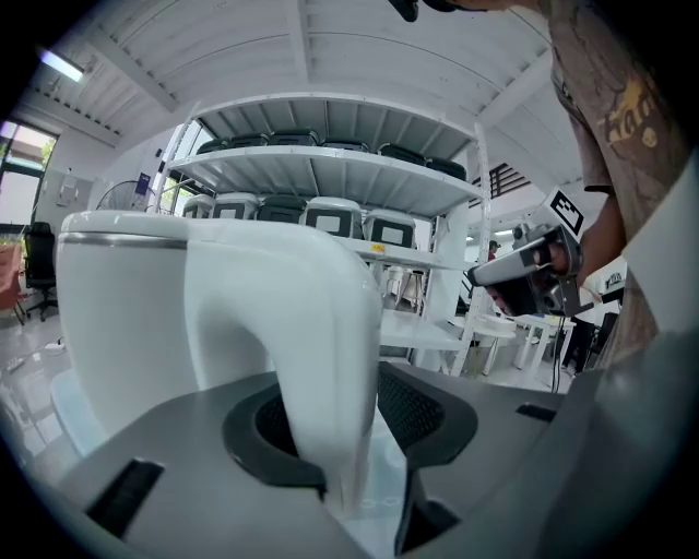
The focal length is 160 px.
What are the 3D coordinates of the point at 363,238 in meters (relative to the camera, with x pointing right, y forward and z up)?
(0.074, 0.893, 0.228)

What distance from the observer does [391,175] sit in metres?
0.78

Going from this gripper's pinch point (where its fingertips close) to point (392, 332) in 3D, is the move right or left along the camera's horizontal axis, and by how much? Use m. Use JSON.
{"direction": "right", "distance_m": 0.214}

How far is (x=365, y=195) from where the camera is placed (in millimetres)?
1100

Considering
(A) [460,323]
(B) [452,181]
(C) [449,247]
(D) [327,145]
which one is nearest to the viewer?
(B) [452,181]

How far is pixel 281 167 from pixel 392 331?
110.5 cm

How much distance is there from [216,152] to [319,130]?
690mm

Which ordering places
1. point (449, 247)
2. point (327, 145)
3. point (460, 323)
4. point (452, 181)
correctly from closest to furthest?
point (452, 181), point (327, 145), point (460, 323), point (449, 247)

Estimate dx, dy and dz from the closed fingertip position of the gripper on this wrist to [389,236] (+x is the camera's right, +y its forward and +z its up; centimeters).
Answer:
(20.9, 76.4, 29.1)

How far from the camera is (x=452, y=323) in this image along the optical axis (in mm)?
1039

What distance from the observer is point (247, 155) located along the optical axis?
632mm

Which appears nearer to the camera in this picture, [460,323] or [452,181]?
[452,181]

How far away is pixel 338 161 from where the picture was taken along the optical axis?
0.71m

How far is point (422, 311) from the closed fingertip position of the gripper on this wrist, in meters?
1.36

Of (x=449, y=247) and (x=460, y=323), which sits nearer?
(x=460, y=323)

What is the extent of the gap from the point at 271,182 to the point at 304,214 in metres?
0.53

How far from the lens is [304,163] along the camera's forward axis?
2.495 feet

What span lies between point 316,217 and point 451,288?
3.772 feet

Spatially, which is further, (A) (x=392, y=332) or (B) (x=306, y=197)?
(B) (x=306, y=197)

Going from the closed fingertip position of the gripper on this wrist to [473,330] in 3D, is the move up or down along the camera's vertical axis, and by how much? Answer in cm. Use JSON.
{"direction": "down", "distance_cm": 22.5}

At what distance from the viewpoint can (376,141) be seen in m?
0.98

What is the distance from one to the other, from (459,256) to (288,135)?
1.43m

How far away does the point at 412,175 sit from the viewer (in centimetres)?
69.6

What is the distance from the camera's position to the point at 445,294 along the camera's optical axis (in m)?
1.23

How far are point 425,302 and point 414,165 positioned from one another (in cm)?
100.9

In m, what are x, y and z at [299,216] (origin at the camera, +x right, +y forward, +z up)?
(-0.271, 0.842, 0.342)

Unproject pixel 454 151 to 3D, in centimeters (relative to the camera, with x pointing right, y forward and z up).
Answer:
(75.5, 88.5, 92.6)
